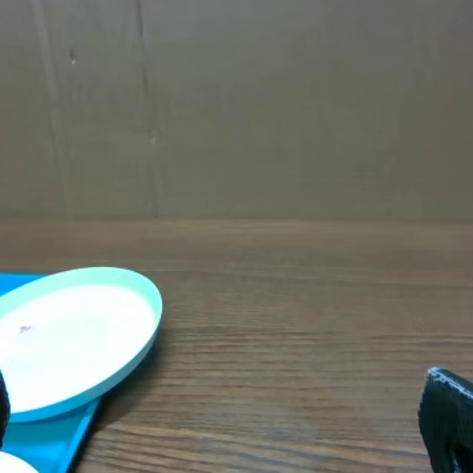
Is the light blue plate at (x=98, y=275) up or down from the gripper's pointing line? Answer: Down
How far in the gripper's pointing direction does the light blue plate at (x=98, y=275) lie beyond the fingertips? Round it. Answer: 31 centimetres
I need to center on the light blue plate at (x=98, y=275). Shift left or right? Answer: Left
